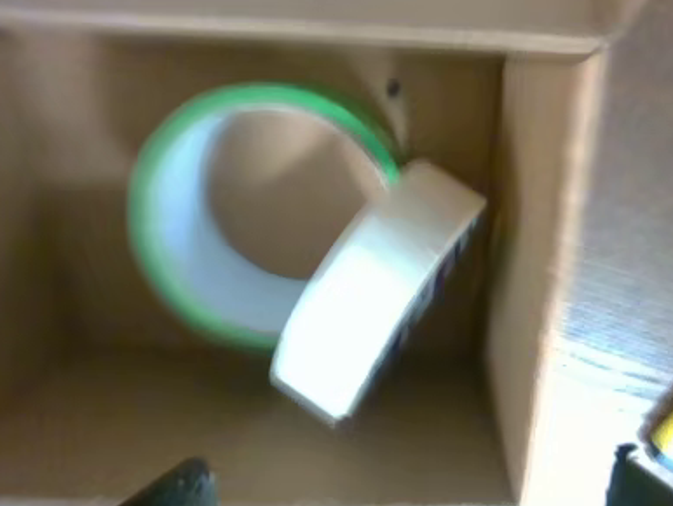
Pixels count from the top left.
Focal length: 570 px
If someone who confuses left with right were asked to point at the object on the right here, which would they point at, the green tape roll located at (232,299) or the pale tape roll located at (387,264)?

The green tape roll

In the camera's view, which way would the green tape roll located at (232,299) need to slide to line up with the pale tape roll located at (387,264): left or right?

Right

